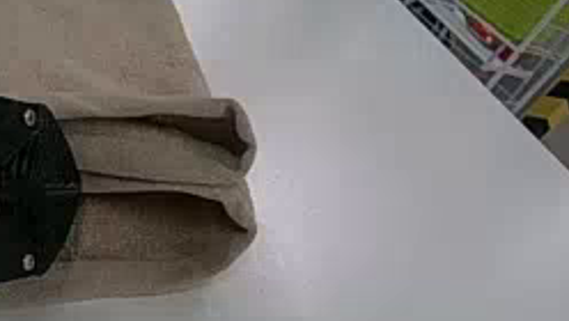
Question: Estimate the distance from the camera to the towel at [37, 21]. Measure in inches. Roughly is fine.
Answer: about 11 inches

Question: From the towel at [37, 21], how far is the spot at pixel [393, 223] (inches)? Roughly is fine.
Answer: about 9 inches

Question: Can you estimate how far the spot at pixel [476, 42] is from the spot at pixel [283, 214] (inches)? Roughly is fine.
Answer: about 82 inches

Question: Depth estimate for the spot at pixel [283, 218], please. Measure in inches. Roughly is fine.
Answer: about 10 inches

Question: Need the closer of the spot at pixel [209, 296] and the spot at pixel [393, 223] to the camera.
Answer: the spot at pixel [209, 296]

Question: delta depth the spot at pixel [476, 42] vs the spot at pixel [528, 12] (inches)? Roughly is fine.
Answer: about 21 inches

